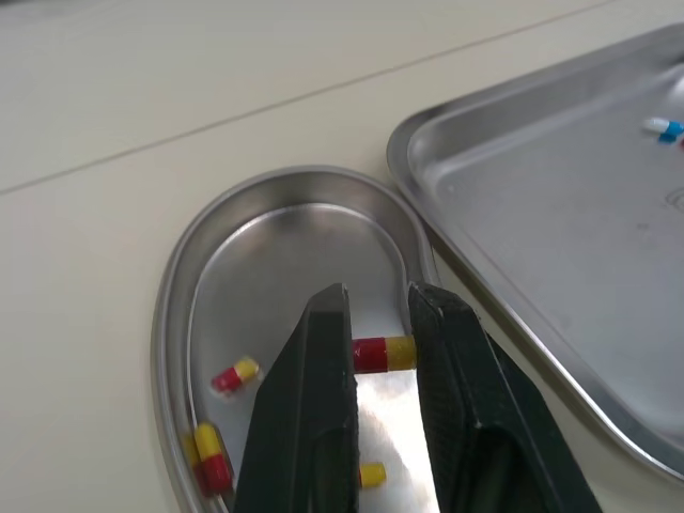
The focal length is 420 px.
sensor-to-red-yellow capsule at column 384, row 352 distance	9 cm
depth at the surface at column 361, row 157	23 cm
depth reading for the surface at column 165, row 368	14 cm
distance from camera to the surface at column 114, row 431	14 cm
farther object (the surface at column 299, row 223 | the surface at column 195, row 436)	The surface at column 299, row 223
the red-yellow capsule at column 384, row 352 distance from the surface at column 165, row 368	8 cm
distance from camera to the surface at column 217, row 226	18 cm
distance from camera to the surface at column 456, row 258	18 cm
